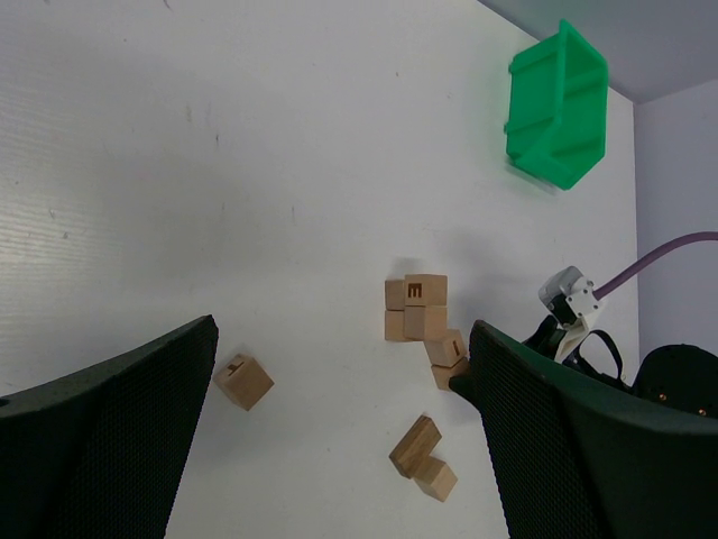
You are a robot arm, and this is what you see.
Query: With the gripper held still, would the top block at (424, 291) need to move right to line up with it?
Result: no
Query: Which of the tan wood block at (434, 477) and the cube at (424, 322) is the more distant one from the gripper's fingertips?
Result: the tan wood block
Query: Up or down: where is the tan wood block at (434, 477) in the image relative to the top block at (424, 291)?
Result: down
